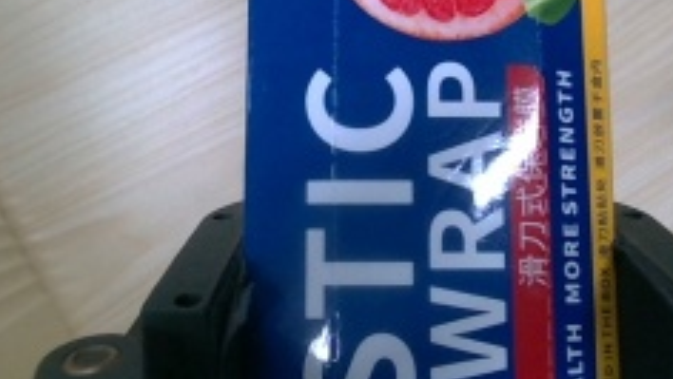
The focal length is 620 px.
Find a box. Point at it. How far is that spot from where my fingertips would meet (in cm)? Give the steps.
Where the fingertips would meet: pixel (415, 246), depth ≈ 11.4 cm
Box: pixel (420, 220), depth ≈ 8.7 cm
Ahead = object depth - fingertip depth = 8.7 - 11.4 = -2.7 cm
Right of the fingertips ≈ -0.1 cm
Down from the fingertips ≈ -0.5 cm
Distance = √(ahead² + right² + down²) = √((-2.7)² + (-0.1)² + (-0.5)²) = 2.7 cm
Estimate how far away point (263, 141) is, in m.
0.088
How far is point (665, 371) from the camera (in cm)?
7.5
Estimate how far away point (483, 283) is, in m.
0.086
